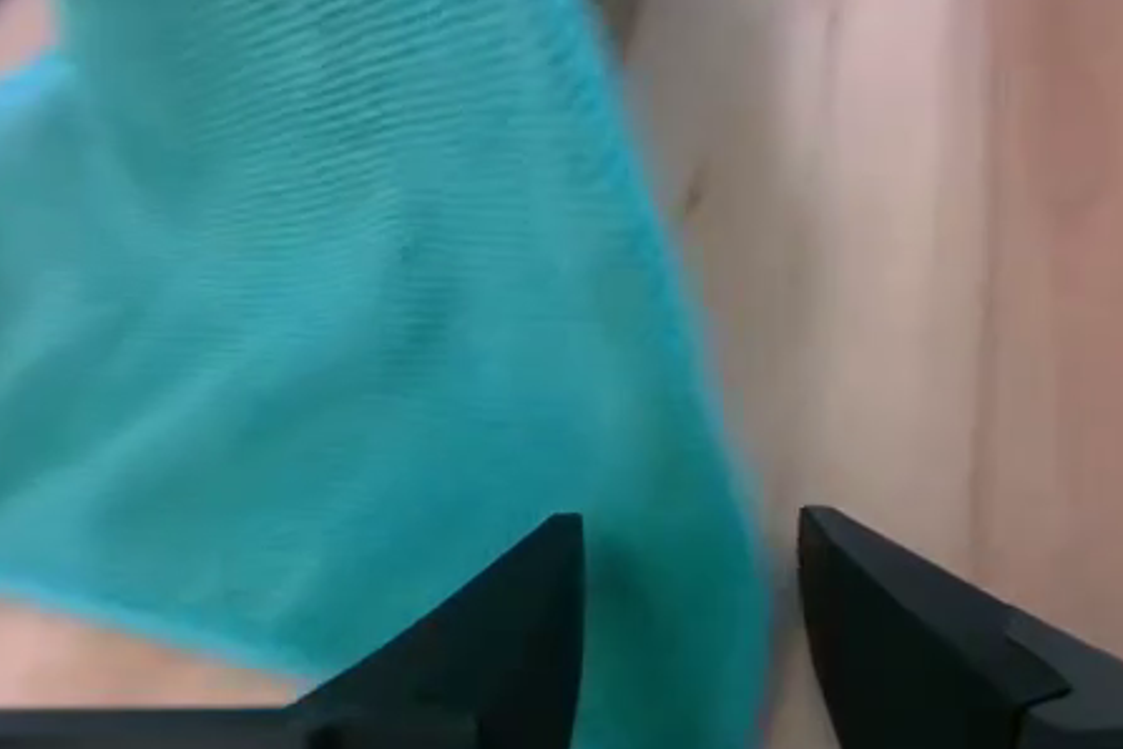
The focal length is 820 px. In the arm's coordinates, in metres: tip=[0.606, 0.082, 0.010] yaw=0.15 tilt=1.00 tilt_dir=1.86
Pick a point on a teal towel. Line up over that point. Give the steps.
Teal towel: at (247, 333)
Spot straight below the gripper: (691, 564)
Error right in the image ≈ -0.079 m
Error up in the image ≈ 0.051 m
Image right, in the arm's axes = (cos(yaw), sin(yaw)) = (cos(0.15), sin(0.15)) = (0.989, 0.149)
Image up, in the arm's axes = (-sin(yaw), cos(yaw)) = (-0.149, 0.989)
Move = error right × image right + error up × image up = -0.079 × (0.989, 0.149) + 0.051 × (-0.149, 0.989) = (-0.086, 0.039) m
New position = tip + move = (0.606, 0.082) + (-0.086, 0.039) = (0.520, 0.121) m
Distance to move = √((-0.086)² + 0.039²) = 0.094 m
Lined up to begin with (within 0.02 m)? 0.094 ≥ 0.02, so no
